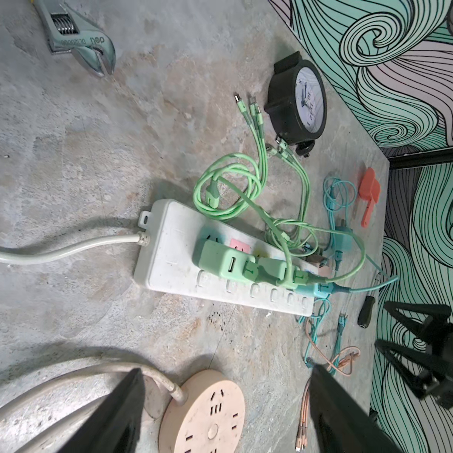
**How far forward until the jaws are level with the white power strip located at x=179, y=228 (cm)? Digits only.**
15.1

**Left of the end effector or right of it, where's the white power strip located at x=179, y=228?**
left

